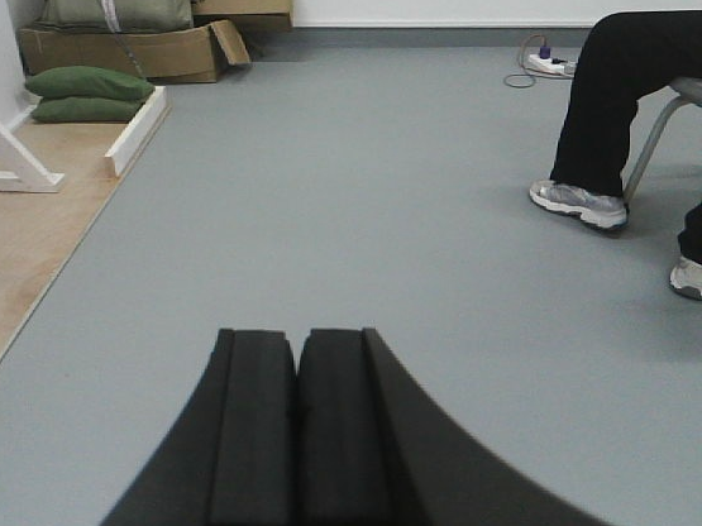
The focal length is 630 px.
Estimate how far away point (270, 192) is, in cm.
201.4
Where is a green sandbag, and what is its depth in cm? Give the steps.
Location: (62, 82)
Edges: (27, 80), (152, 84)
Span in the image = √((152 − 27)² + (84 − 80)²) = 125 px
Actual span ≈ 47.7 cm
Depth = focal length × actual span / span in the image = 630 × 47.7 / 125 = 240.4 cm
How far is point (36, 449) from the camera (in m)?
1.188
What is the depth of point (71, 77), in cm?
244.2
